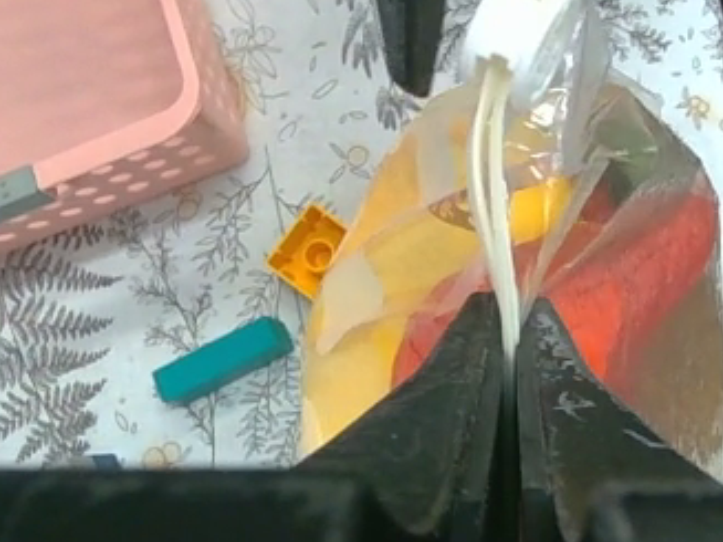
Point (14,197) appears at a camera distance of 13.9 in.
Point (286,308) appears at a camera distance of 16.1 in.
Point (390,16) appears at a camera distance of 6.0 in.
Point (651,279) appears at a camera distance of 7.5 in.
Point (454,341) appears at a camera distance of 4.7 in.
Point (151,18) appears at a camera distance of 17.6 in.
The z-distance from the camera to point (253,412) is 16.0 in.
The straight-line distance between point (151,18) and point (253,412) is 7.3 in.
